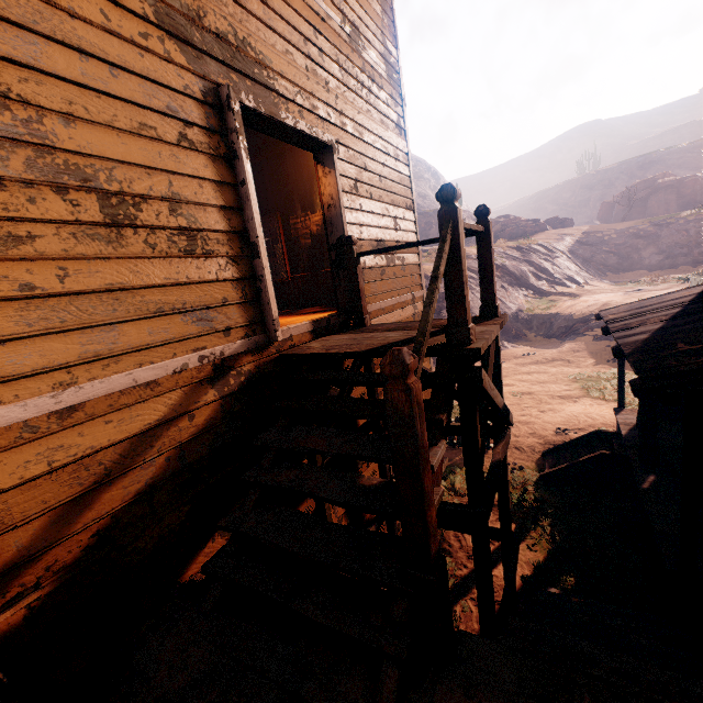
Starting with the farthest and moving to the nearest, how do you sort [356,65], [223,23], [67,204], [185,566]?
1. [356,65]
2. [223,23]
3. [185,566]
4. [67,204]

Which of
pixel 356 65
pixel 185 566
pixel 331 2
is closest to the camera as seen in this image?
pixel 185 566

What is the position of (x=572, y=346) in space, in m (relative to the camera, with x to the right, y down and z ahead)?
(11.86, -0.26, 18.83)

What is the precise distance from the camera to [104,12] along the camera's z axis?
93.3 inches

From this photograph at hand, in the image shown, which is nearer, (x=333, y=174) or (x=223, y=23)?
(x=223, y=23)

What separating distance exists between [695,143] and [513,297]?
6138 cm

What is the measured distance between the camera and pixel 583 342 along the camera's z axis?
18.8 metres

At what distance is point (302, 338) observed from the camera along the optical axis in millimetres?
4051

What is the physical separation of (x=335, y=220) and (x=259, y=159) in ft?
17.8

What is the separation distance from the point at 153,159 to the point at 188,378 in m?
1.66

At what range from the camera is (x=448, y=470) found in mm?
9508

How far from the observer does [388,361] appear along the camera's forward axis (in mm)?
1666

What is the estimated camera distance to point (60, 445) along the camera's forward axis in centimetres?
210

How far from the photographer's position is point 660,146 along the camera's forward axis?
73188mm

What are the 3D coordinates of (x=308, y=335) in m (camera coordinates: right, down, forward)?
(-0.51, -0.19, 4.14)

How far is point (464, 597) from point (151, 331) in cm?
643

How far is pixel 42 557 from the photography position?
202 centimetres

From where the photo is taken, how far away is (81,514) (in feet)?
7.14

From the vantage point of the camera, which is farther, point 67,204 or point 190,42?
point 190,42

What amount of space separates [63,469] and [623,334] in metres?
8.19

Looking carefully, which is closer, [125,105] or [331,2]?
[125,105]

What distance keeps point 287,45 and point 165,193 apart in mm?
2700

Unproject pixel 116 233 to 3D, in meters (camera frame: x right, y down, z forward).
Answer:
(-1.60, -0.81, 2.40)
